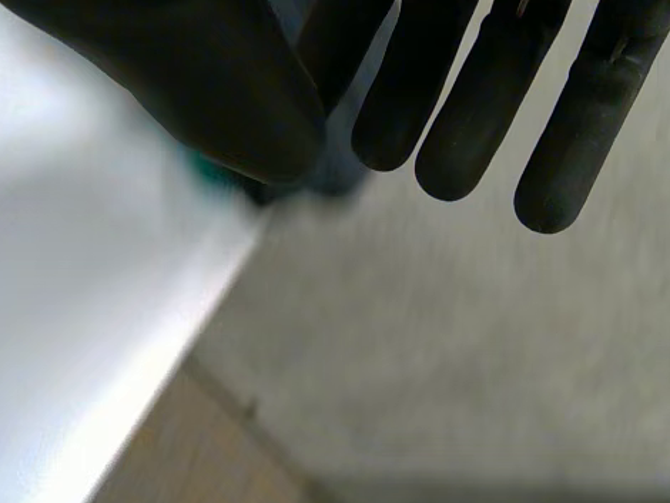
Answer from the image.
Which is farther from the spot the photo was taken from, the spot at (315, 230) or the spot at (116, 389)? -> The spot at (315, 230).
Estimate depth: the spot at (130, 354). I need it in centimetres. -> About 23.6 cm.
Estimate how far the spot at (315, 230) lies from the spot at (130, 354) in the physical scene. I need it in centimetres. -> About 63.2 cm.
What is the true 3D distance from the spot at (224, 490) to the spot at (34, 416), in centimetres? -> About 101.3 cm.
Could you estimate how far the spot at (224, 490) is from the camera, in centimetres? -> About 113.0 cm.
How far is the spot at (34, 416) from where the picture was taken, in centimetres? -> About 20.8 cm.
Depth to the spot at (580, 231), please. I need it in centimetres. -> About 72.6 cm.
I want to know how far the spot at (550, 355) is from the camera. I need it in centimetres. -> About 85.8 cm.
